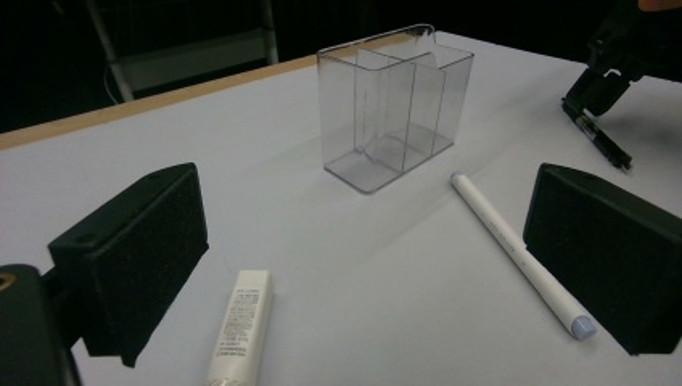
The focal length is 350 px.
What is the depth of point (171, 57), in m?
1.593
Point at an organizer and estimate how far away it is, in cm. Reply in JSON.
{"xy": [394, 103], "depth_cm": 24.8}
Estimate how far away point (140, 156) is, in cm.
33.8
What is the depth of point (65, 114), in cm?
150.7
